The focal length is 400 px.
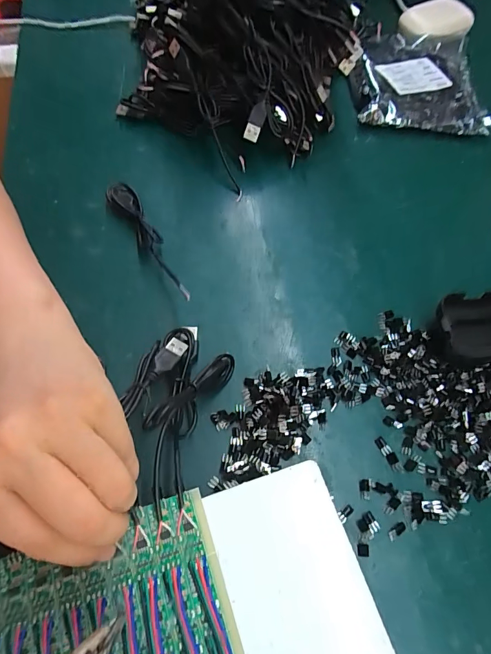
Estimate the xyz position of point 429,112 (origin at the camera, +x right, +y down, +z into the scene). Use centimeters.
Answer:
(18.9, -21.8, 41.3)

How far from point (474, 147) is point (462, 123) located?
0.094 ft

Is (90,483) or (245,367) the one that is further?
(245,367)

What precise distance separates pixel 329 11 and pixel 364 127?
10.7 centimetres

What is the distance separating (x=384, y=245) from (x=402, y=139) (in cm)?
14.5

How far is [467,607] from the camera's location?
217 mm

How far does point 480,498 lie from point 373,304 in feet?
0.499

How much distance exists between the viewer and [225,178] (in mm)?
371

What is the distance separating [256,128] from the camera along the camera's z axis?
355 mm

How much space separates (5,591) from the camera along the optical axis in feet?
0.611

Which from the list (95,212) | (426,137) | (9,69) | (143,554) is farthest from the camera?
(9,69)

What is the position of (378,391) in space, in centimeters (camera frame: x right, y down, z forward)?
(9.4, 4.6, 28.0)

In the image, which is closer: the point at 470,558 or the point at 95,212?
the point at 470,558

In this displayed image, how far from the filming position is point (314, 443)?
26.2 cm

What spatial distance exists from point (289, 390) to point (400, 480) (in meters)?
0.091

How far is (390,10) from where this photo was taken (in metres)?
0.566

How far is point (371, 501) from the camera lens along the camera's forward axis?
24.4 cm

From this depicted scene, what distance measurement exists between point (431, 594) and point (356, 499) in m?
0.063

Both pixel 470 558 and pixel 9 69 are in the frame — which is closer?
pixel 470 558

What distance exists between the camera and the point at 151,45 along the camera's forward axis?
38.7cm

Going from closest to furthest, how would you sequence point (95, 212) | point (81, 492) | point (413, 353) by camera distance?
point (81, 492), point (413, 353), point (95, 212)

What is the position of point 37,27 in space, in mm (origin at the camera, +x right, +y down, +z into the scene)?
(-228, -329, 460)

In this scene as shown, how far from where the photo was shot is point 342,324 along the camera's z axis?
306mm
